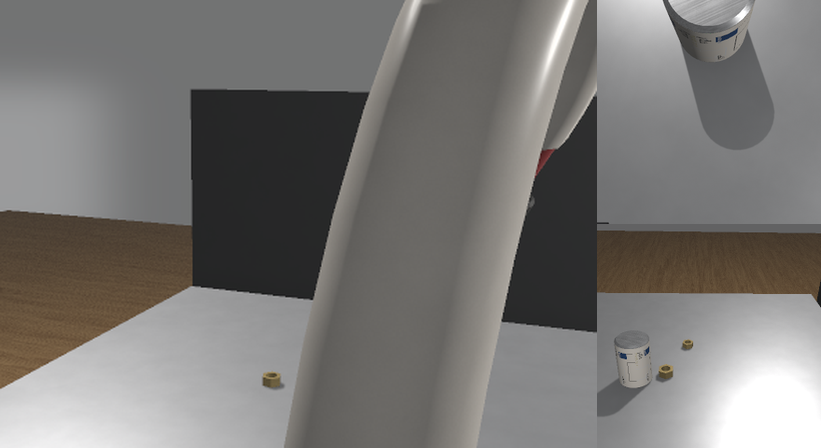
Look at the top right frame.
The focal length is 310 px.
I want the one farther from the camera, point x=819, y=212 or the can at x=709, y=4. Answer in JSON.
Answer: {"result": "point x=819, y=212"}
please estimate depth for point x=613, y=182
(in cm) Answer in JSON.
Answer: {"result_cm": 34.0}
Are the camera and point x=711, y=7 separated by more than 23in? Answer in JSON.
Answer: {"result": false}
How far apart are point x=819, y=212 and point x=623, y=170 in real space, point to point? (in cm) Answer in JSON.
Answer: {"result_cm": 21.5}
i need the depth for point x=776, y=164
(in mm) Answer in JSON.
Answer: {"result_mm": 336}
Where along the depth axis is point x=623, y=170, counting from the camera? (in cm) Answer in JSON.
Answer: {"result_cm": 34.1}
